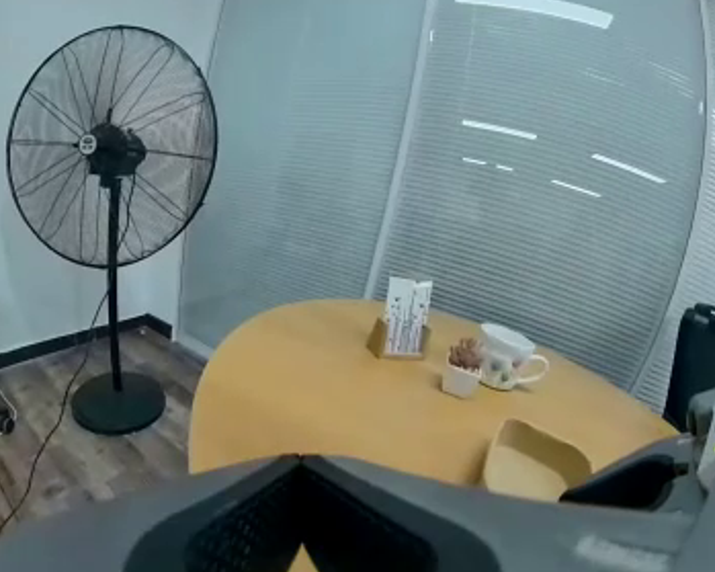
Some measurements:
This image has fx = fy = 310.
closer: point 150,472 or point 406,337: point 406,337
closer: point 513,374 or point 410,126: point 513,374
closer: point 554,427 or point 41,345: point 554,427
measured distance point 150,472 to point 406,337: 37.6 in
viewer distance to point 62,343: 43.4 in
point 410,126–point 62,343 distance: 73.1 in
